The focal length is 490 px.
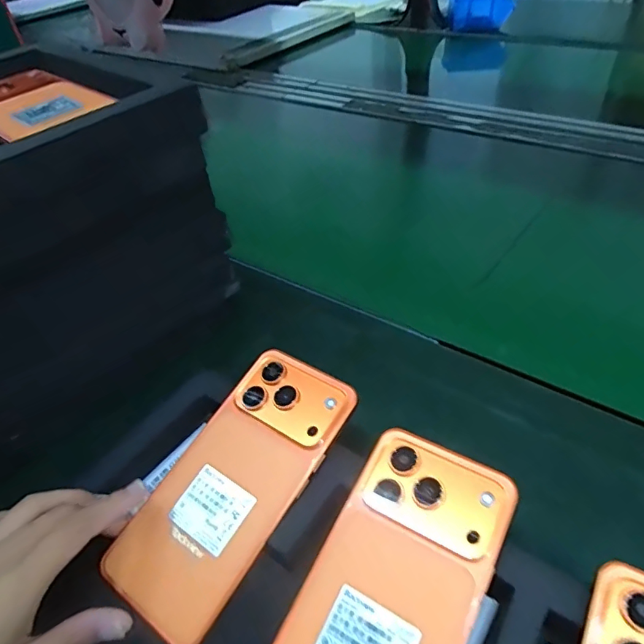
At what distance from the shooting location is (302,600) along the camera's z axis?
0.235 meters

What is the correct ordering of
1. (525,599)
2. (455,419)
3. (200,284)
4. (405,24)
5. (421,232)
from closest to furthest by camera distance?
(525,599), (455,419), (200,284), (421,232), (405,24)

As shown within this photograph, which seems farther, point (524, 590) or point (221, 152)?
point (221, 152)

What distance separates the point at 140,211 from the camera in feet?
1.029

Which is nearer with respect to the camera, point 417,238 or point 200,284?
point 200,284

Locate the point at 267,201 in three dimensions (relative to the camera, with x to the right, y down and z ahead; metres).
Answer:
(-0.113, -0.248, 1.001)

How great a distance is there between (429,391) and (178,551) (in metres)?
0.192

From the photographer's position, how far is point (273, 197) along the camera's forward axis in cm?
100.2

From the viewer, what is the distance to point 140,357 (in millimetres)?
353

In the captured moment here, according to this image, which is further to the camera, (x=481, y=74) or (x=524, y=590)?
(x=481, y=74)

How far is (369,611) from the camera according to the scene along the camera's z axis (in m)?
0.228

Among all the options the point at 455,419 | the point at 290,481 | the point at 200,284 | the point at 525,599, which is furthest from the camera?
the point at 200,284

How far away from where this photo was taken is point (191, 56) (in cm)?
135.7

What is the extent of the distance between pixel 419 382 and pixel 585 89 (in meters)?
1.744

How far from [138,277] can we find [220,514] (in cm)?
16.6

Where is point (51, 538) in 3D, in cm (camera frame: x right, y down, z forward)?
(-12.8, 10.3, 22.9)

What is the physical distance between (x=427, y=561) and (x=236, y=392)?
150 mm

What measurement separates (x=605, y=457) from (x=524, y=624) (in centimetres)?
14.3

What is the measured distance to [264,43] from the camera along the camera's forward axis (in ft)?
3.604

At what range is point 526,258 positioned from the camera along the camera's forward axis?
724mm

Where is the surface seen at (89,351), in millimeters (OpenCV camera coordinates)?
(-155, 20, 324)

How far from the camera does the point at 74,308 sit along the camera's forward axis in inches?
12.10

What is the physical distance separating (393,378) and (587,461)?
0.447 ft
